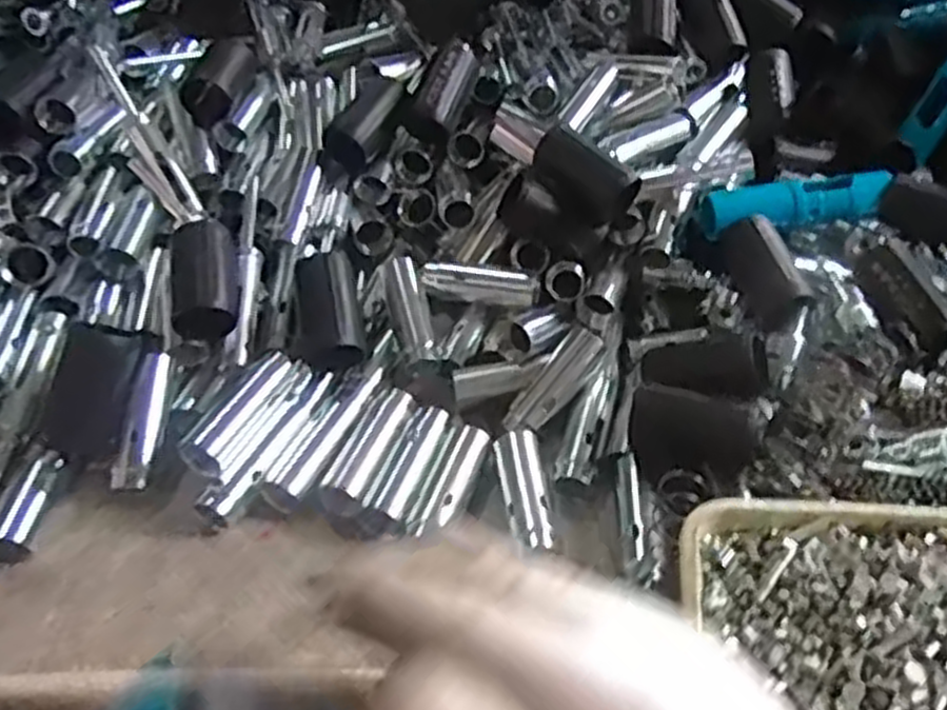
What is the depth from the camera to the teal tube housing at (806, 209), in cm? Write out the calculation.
Edge pixels: (695, 213), (886, 192)
Physical size across the view ≈ 11.8 cm
Apparent size = sqrt((886 - 695)^2 + (213 - 192)^2) = 192 px
Focal length ≈ 840 px
Depth = focal length * physical size / apparent size = 840 * 11.8 / 192 = 51.6 cm
